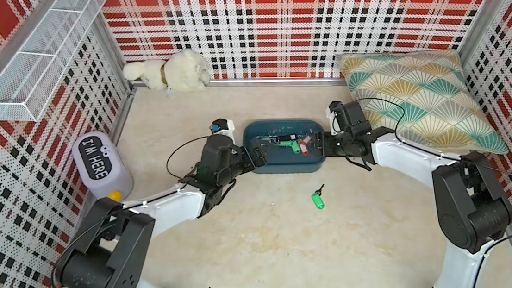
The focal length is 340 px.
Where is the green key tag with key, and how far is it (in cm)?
(316, 196), 95.4 cm
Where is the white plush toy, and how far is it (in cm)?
(184, 71), 114.1 cm
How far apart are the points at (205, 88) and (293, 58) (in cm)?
33.4
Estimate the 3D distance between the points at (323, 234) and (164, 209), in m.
0.49
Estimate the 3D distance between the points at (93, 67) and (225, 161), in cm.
62.7
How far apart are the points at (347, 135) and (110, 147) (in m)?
0.64
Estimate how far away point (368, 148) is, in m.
0.71
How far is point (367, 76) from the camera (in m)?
1.05
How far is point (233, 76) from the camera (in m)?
1.29
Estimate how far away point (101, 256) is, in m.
0.45
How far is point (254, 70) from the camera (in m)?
1.27
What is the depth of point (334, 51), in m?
1.22
